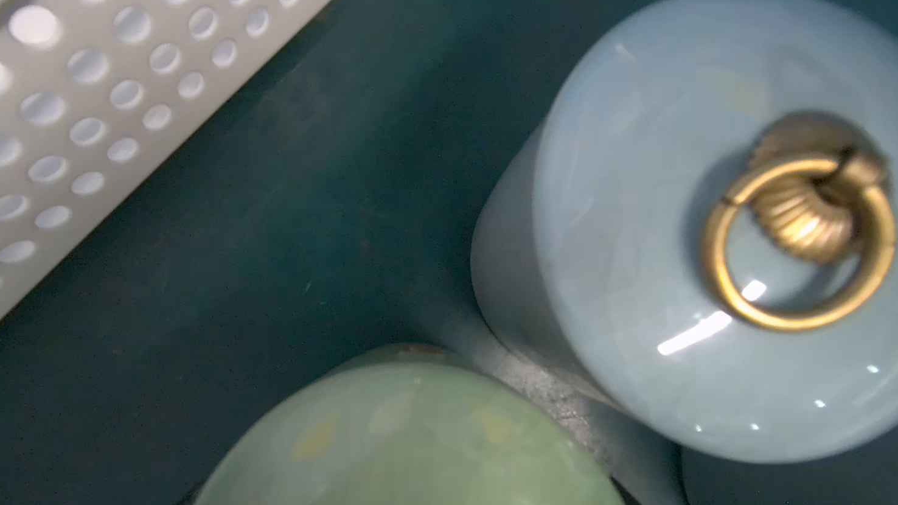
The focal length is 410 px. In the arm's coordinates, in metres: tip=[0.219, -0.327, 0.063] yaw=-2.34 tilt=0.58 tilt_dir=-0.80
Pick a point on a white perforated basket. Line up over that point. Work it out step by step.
White perforated basket: pixel (68, 31)
Going straight down, the gripper lands at: (413, 422)
Offset right in the picture ≈ -0.074 m
Offset up in the picture ≈ 0.094 m
Picture right, in the arm's axes = (cos(yaw), sin(yaw)) = (cos(-2.34), sin(-2.34)) = (-0.696, -0.718)
Picture up, in the arm's axes = (-sin(yaw), cos(yaw)) = (0.718, -0.696)
Move = offset right × picture right + offset up × picture up = -0.074 × (-0.696, -0.718) + 0.094 × (0.718, -0.696) = (0.119, -0.012) m
Goal = tip + move = (0.219, -0.327) + (0.119, -0.012) = (0.338, -0.339) m
Distance to move = √(0.119² + (-0.012)²) = 0.120 m
Lined up before moving (within 0.02 m)? 0.120 ≥ 0.02, so no
